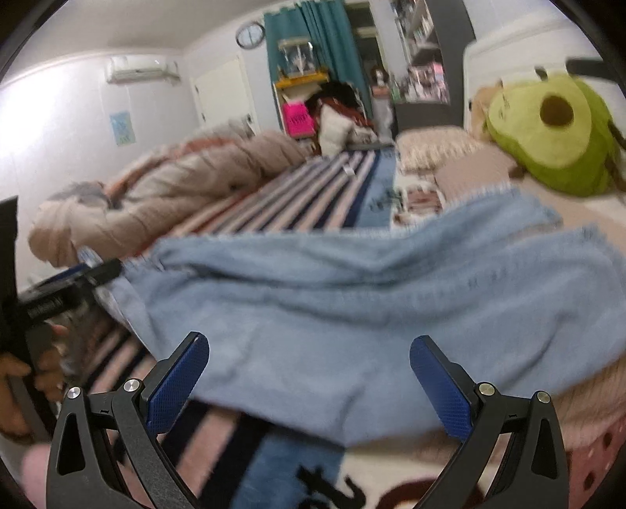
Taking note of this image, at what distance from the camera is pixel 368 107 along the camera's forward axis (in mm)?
2204

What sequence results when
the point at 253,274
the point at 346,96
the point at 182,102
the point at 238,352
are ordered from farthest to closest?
1. the point at 182,102
2. the point at 346,96
3. the point at 253,274
4. the point at 238,352

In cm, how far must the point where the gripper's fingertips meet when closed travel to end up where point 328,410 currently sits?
8.9

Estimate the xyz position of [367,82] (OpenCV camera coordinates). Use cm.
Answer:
(66.7, -206.4, 206.2)

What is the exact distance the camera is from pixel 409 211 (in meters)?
0.455

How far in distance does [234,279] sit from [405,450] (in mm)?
310

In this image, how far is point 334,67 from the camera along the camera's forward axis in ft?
6.606

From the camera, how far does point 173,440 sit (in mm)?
158

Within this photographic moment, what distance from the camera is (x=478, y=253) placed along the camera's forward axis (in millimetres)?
207

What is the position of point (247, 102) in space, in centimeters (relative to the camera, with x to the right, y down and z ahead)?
(-80.3, -217.2, 259.9)

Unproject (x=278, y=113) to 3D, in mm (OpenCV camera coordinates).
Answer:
(-356, -1889, 2546)

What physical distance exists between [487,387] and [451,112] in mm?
1449

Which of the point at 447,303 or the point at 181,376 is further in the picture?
the point at 447,303

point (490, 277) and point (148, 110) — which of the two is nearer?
point (490, 277)

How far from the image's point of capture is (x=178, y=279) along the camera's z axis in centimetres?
37.6

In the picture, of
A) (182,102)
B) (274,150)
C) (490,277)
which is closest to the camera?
(490,277)

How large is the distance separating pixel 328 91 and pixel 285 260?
1.973 meters

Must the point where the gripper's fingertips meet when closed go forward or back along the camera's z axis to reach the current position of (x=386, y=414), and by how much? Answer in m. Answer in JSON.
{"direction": "forward", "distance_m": 0.026}

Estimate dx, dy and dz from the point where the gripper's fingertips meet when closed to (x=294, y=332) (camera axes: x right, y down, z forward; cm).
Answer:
(-1.5, 3.5, 12.7)

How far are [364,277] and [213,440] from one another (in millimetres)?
238

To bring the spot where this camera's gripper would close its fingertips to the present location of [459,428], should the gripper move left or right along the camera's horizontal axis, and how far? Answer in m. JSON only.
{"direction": "right", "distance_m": 0.054}

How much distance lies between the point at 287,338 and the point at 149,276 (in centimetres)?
31.3

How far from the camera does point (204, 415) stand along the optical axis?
0.182 m

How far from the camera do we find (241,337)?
0.861 ft

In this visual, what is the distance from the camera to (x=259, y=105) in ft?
8.484

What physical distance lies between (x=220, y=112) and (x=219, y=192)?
286.4cm

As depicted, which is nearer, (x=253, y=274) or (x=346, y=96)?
(x=253, y=274)
